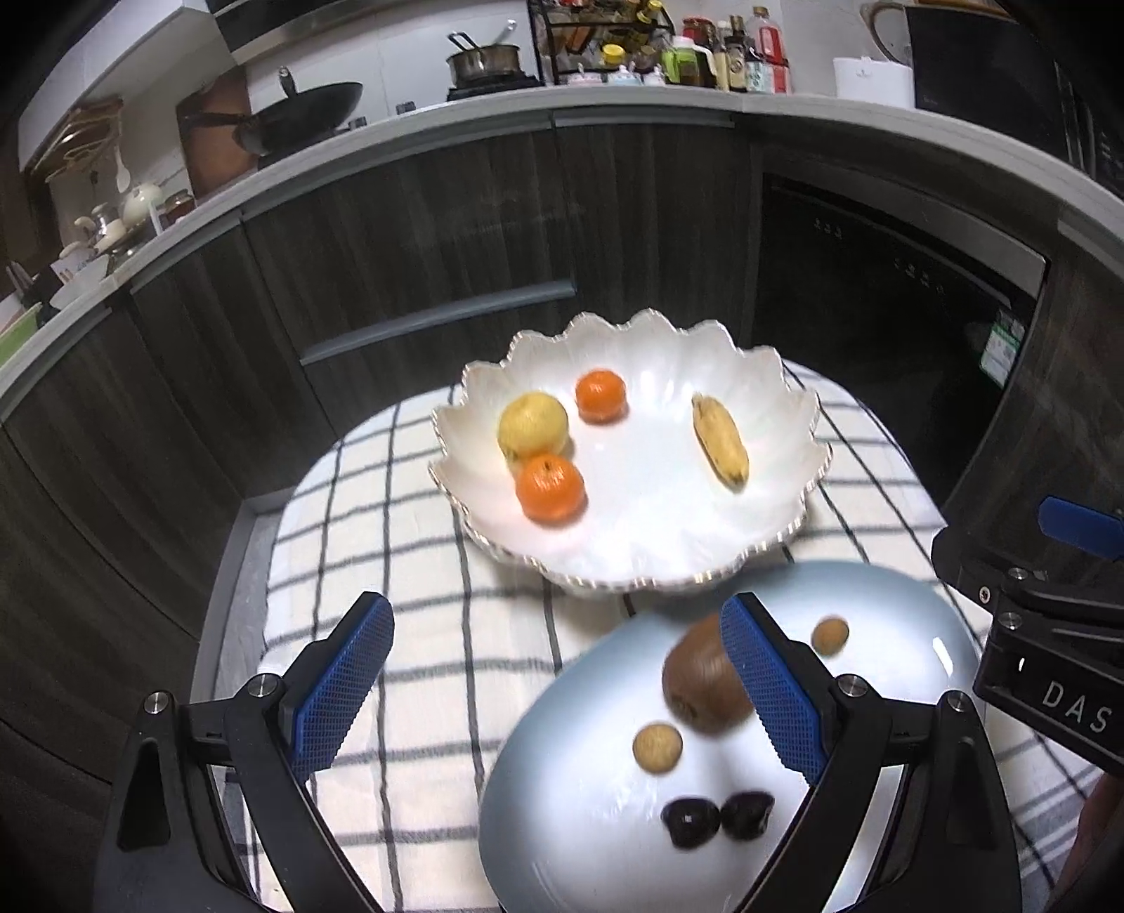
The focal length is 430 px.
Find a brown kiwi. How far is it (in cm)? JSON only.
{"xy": [698, 685], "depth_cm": 17.6}
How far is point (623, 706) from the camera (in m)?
0.213
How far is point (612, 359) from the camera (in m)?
0.399
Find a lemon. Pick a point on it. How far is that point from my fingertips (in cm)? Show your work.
Where the fingertips would meet: pixel (556, 589), depth ≈ 13.1 cm
Lemon: pixel (533, 425), depth ≈ 31.2 cm
Ahead = object depth - fingertip depth = 31.2 - 13.1 = 18.1 cm
Right of the fingertips ≈ -1.7 cm
Down from the fingertips ≈ -7.2 cm
Total distance = √(ahead² + right² + down²) = √(18.1² + (-1.7)² + (-7.2)²) = 19.6 cm
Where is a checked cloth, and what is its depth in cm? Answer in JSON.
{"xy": [421, 645], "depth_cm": 25.9}
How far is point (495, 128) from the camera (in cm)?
54.9
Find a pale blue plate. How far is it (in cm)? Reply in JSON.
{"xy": [906, 619], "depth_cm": 20.3}
